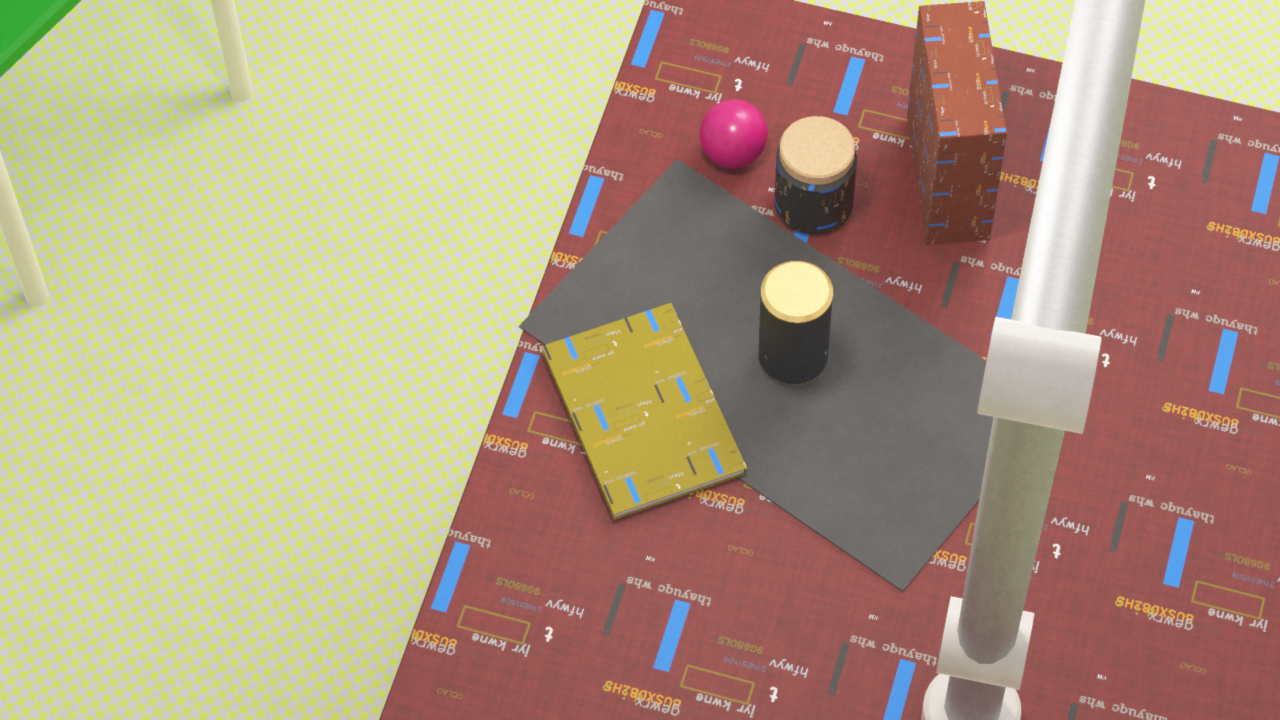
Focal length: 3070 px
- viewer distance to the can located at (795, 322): 9.1ft
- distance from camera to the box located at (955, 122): 9.2ft
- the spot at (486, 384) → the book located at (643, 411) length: 2.7ft
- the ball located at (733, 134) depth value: 9.7ft
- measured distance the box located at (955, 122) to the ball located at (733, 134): 0.8ft
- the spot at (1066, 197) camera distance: 6.9ft
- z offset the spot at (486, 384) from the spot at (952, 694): 3.4ft
